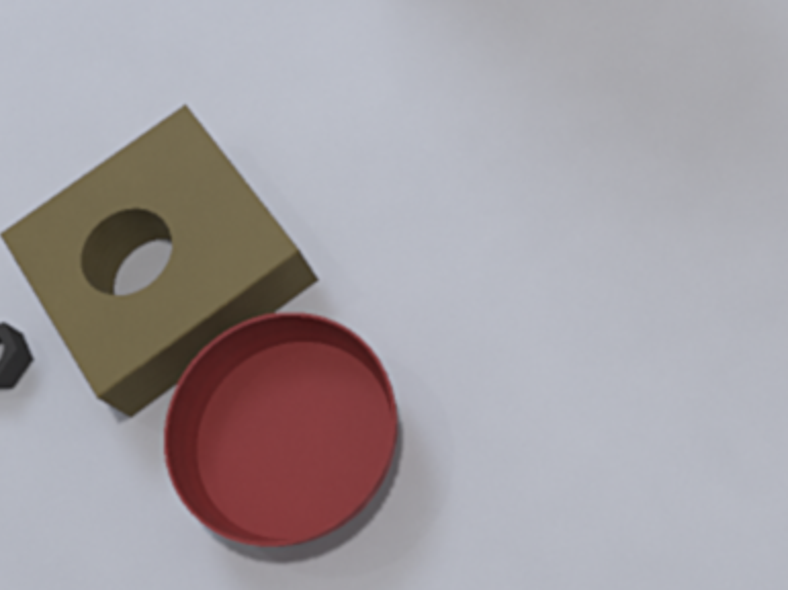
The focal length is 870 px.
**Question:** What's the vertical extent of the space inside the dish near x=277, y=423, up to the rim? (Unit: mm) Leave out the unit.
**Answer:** 15

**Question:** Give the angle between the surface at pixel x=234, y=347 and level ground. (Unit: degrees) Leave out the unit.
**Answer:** 79

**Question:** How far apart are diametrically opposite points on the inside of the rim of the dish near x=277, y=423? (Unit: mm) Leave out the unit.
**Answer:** 65

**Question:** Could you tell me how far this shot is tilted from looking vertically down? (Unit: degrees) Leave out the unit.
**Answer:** 26

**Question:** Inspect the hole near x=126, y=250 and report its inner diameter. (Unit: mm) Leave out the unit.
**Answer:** 30

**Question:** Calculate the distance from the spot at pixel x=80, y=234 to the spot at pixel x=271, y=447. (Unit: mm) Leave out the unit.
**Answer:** 91

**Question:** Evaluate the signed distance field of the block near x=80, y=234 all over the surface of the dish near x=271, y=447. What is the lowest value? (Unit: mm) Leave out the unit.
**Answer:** 6

